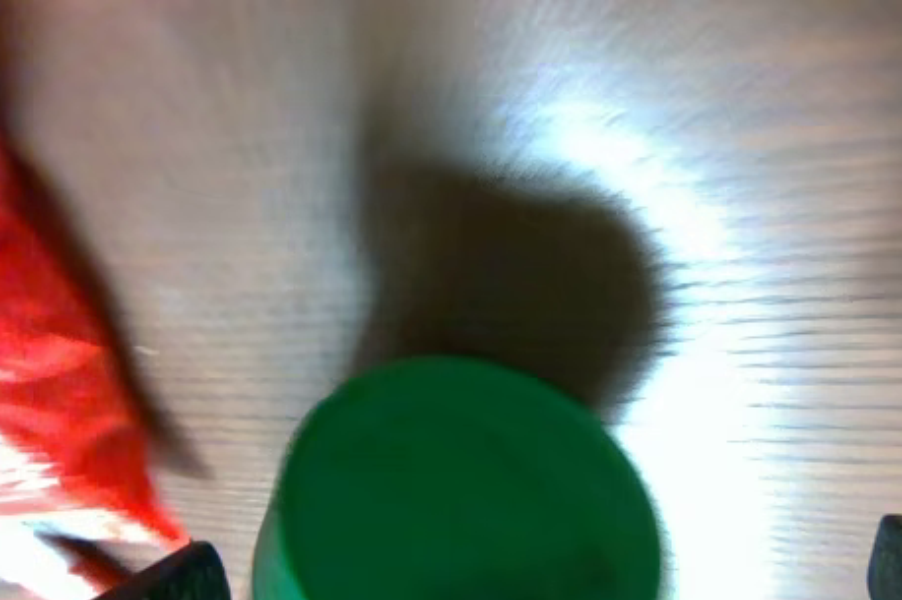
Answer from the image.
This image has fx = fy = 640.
In what sideways direction, relative to this photo, does the red snack bag at (22, 429) have to be moved to line up with the gripper? Answer: right
Given that the red snack bag at (22, 429) won't move, must the green lid at (455, 561) go left or right to reach it? Answer: left
From the green lid at (455, 561), is the red snack bag at (22, 429) down or up in the frame? Answer: up
